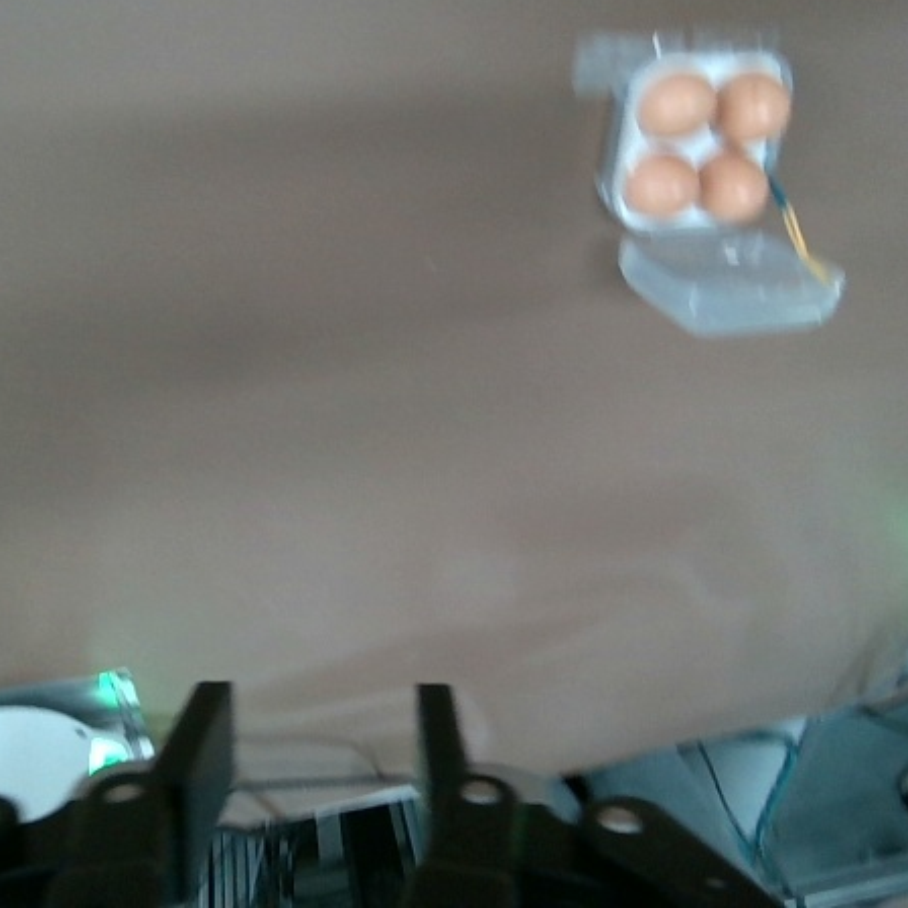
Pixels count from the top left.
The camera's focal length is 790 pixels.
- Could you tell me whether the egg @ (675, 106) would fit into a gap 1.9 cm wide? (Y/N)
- N
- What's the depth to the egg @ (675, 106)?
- Approximately 45.5 cm.
